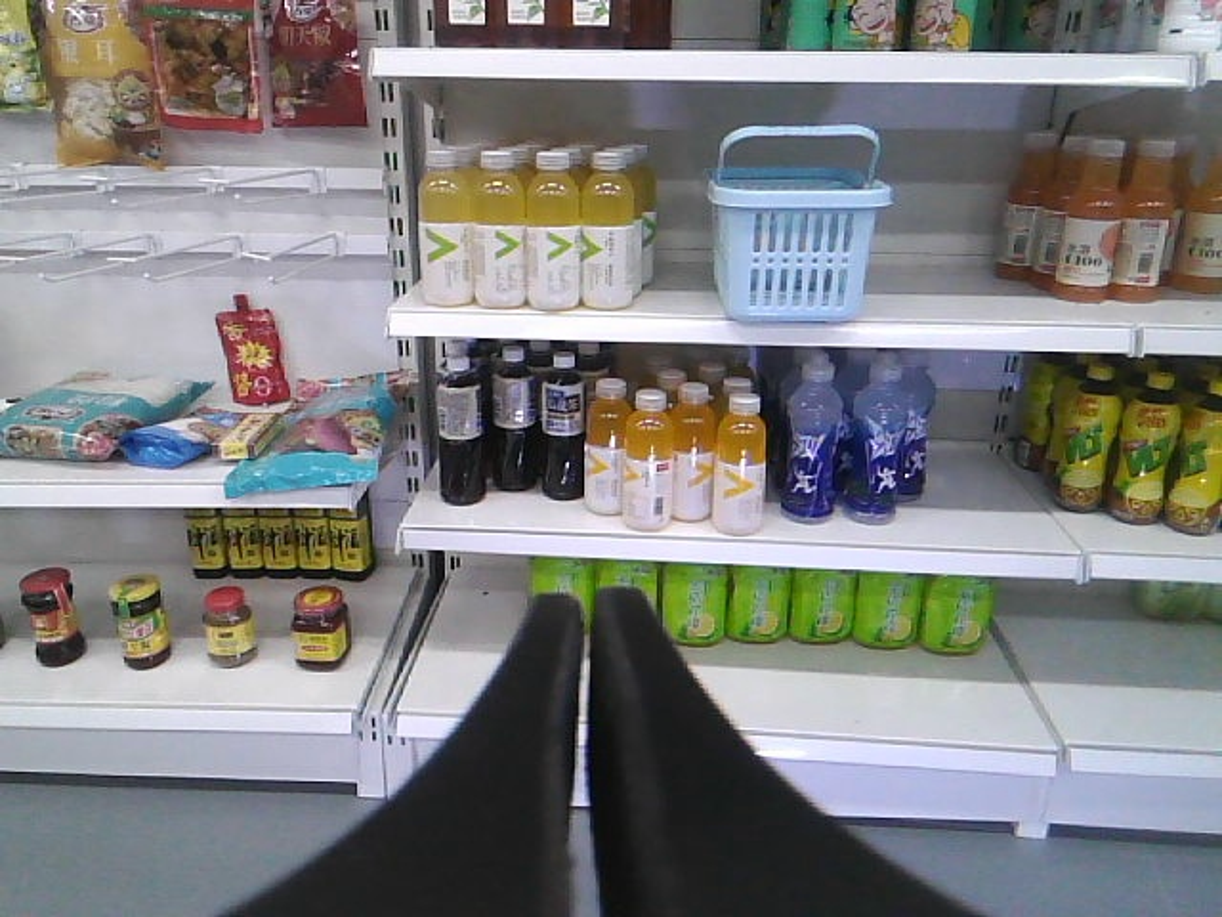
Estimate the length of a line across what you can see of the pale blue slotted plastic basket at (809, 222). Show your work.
Actual size ≈ 17.8 cm
Edges: (713, 222), (873, 222)
Apparent size = 873 - 713 = 160 px
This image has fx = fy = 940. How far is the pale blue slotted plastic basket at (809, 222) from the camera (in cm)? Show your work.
Depth = focal length * actual size / apparent size = 940 * 17.8 / 160 = 104.6 cm
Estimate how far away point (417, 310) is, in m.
1.153
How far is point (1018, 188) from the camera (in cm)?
129.9
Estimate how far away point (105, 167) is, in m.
1.399
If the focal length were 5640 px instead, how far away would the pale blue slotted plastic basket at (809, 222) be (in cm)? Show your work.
Depth = focal length * actual size / apparent size = 5640 * 17.8 / 160 = 627.5 cm
